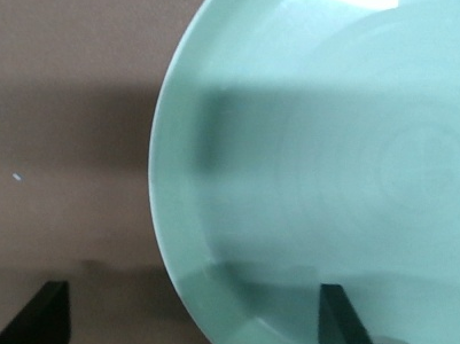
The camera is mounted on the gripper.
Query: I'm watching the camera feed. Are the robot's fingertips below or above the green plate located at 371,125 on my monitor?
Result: below
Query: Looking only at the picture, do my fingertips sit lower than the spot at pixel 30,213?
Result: yes
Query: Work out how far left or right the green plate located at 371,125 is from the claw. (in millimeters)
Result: 61 to the right
